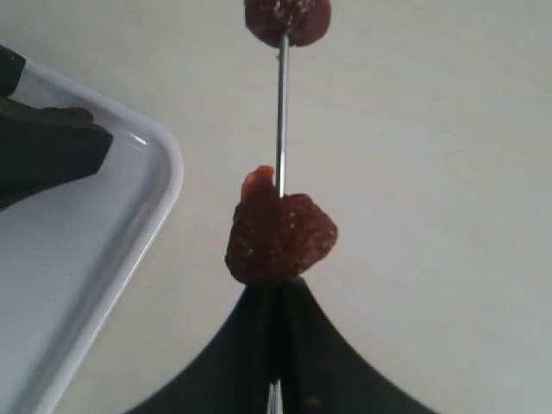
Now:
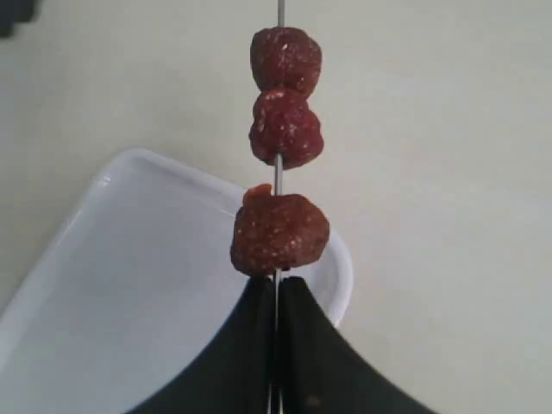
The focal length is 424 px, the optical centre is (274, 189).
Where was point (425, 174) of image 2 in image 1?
[250, 86]
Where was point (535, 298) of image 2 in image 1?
[316, 190]
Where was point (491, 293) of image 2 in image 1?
[287, 186]
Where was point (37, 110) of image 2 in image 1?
out of view
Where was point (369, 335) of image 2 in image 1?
[190, 219]
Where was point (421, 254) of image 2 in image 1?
[239, 154]
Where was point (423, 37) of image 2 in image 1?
out of view
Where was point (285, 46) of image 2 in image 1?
out of view
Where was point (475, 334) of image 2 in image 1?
hidden
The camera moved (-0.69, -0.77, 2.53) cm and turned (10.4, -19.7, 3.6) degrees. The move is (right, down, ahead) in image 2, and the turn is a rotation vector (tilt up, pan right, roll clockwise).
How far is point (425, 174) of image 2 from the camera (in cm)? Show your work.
Same point in image 1: (250, 86)
Lens distortion: small
Without the rotation = (250, 86) rotated by (-10.4, 19.7, -3.6) degrees = (394, 160)
Parallax in x = 394 − 425 = -31 px
Pixels from centre = 394 − 274 = 120 px
Depth = (focal length × move right − pixels from centre × move ahead) / parallax = (424 × (-0.69) − 120 × 2.53) / (-31) = (-292.56 − 303.6) / (-31) = -596.16 / (-31) = 19.2 cm
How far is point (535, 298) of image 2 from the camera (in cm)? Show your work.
Same point in image 1: (316, 190)
Lens distortion: small
Without the rotation = (316, 190) rotated by (-10.4, 19.7, -3.6) degrees = (480, 265)
Parallax in x = 480 − 535 = -55 px
Pixels from centre = 480 − 274 = 206 px
Depth = (focal length × move right − pixels from centre × move ahead) / parallax = (424 × (-0.69) − 206 × 2.53) / (-55) = (-292.56 − 521.18) / (-55) = -813.74 / (-55) = 14.8 cm
